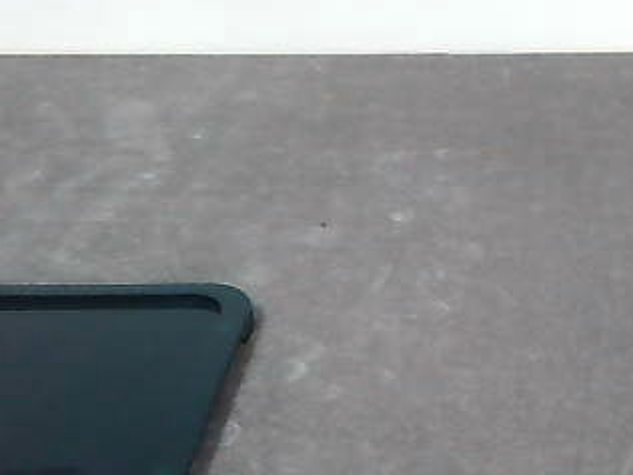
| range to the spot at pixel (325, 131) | 573 mm |
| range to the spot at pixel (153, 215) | 486 mm |
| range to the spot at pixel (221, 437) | 322 mm |
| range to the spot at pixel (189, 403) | 336 mm |
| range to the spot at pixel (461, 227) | 448 mm |
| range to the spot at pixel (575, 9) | 655 mm |
